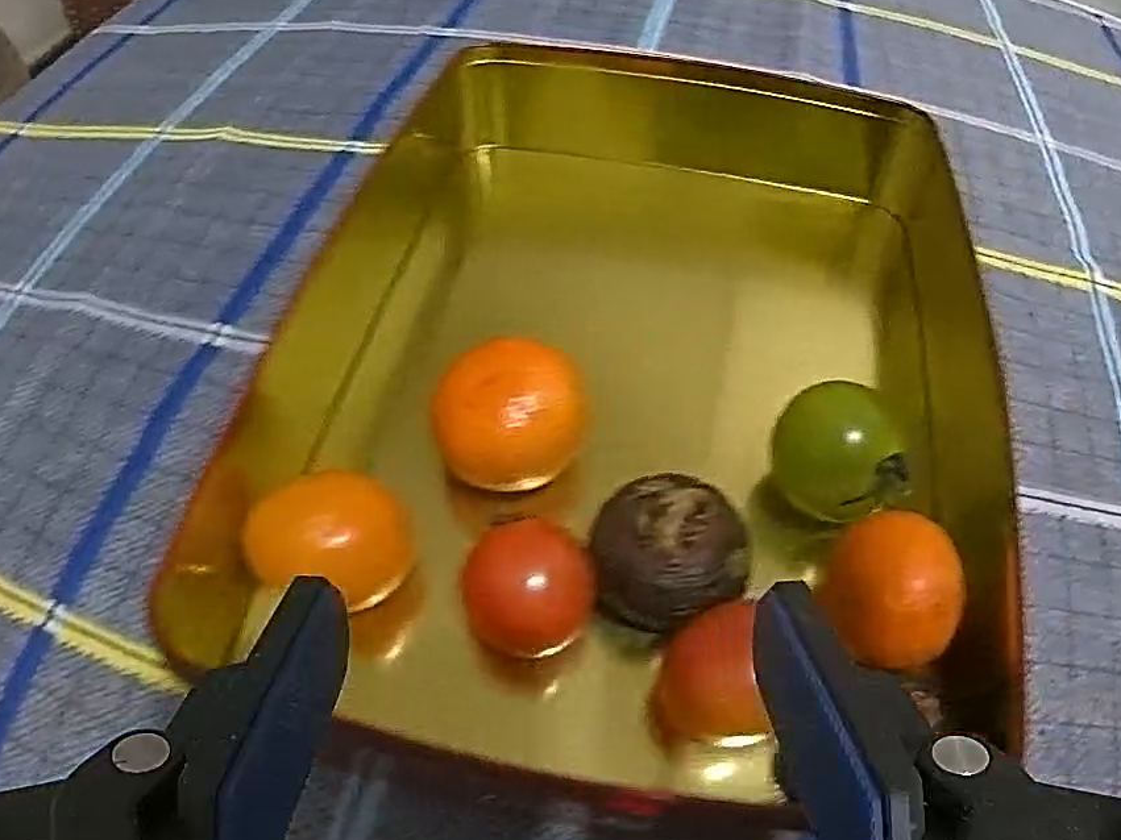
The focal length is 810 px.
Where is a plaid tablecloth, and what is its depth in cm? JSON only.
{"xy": [123, 225], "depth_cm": 29.7}
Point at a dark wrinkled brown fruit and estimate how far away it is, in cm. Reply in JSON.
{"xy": [665, 551], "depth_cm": 17.7}
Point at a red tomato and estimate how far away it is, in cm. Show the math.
Location: (527, 586)
Edge pixels: (505, 523), (550, 656)
Span in the image = √((550 - 505)² + (656 - 523)²) = 140 px
Real span ≈ 3.2 cm
Depth = focal length × real span / span in the image = 810 × 3.2 / 140 = 18.5 cm
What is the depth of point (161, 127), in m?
0.34
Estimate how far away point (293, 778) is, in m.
0.09
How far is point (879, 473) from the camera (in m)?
0.18
